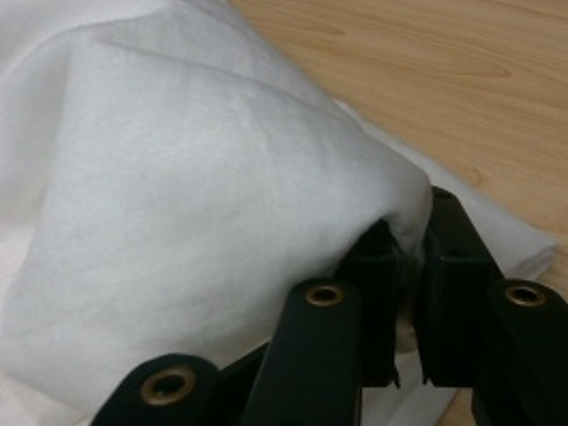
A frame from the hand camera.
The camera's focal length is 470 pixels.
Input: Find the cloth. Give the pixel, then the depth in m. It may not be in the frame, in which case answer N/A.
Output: column 166, row 183, 0.089 m
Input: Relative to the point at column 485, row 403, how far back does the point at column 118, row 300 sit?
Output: Around 0.021 m.
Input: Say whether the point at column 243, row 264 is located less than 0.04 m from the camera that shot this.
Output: No.
